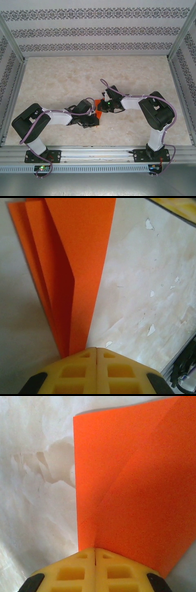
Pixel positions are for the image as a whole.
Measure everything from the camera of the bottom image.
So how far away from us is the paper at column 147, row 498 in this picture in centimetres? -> 6.5
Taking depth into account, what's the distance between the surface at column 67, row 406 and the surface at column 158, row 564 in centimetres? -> 8.8
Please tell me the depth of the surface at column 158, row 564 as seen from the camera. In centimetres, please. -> 6.9
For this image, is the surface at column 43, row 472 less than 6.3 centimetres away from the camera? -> no
